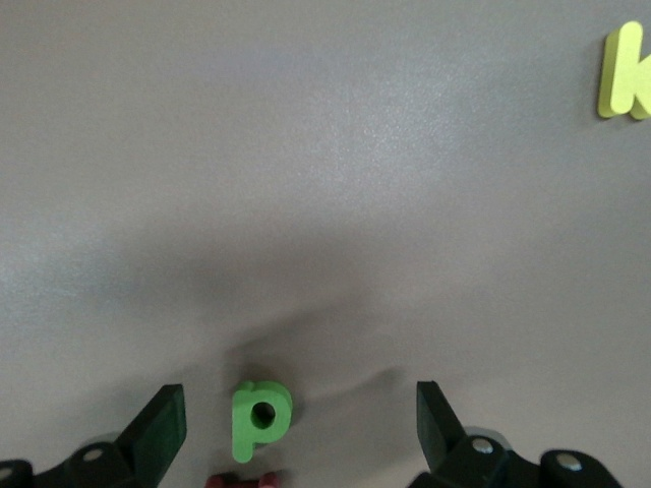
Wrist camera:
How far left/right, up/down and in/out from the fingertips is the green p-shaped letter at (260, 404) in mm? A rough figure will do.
18 mm to the left, then 8 mm down, then 3 mm forward
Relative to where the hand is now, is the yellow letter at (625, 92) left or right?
right
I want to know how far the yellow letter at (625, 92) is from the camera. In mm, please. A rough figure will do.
151 mm
